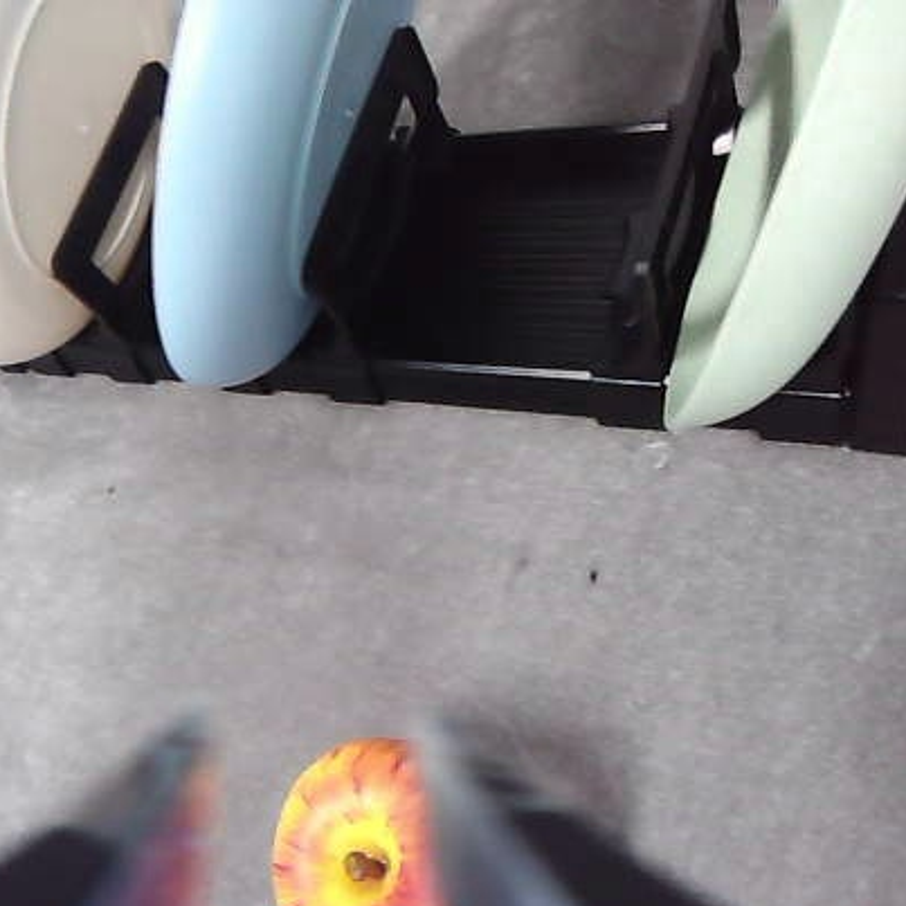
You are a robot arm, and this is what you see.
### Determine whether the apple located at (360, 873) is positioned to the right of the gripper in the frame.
yes

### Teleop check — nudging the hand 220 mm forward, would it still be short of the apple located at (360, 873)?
no

